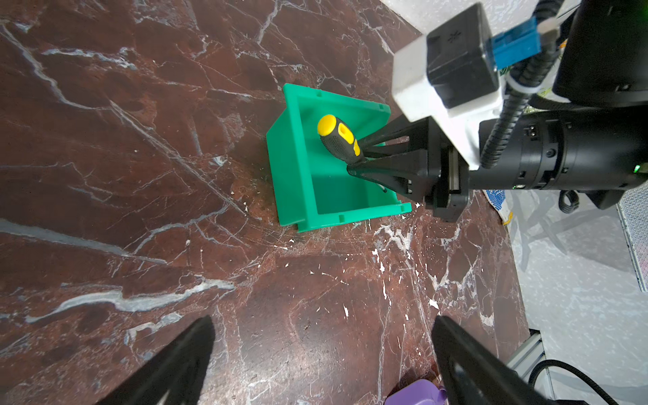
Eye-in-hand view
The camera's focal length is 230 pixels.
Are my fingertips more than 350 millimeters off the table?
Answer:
no
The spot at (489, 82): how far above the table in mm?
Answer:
201
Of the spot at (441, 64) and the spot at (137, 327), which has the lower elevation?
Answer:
spot at (137, 327)
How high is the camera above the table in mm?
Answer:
235
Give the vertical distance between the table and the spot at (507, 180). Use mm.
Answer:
176
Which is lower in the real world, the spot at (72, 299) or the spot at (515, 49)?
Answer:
spot at (72, 299)
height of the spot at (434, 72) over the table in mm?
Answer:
187
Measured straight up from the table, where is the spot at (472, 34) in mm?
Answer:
203
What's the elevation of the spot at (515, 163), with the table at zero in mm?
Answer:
184
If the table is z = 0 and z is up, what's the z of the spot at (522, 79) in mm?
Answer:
209
